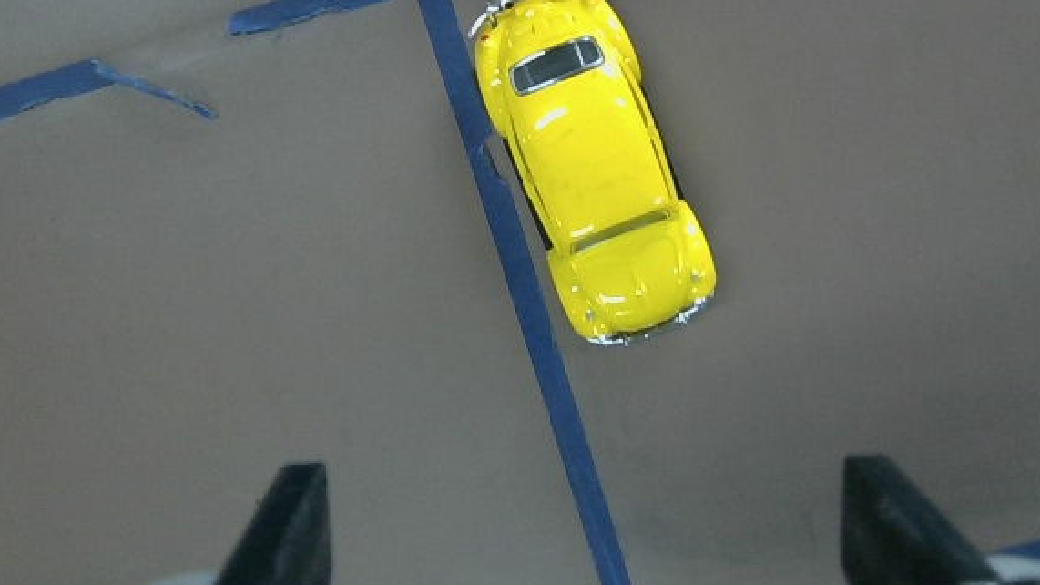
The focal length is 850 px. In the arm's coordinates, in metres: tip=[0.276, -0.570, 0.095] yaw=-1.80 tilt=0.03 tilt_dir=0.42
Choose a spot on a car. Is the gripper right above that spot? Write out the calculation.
Car: pixel (556, 62)
Spot straight below the gripper: (560, 315)
Error right in the image ~ -0.002 m
Error up in the image ~ 0.082 m
Image right, in the arm's axes = (cos(yaw), sin(yaw)) = (cos(-1.80), sin(-1.80)) = (-0.227, -0.974)
Image up, in the arm's axes = (-sin(yaw), cos(yaw)) = (0.974, -0.227)
Move = error right * image right + error up * image up = -0.002 * (-0.227, -0.974) + 0.082 * (0.974, -0.227) = (0.080, -0.017) m
Target = tip + move = (0.276, -0.570) + (0.080, -0.017) = (0.356, -0.587) m
Distance to move = sqrt(0.080**2 + (-0.017)**2) = 0.082 m
Lined up (within 0.02 m)? 0.082 >= 0.02, so no
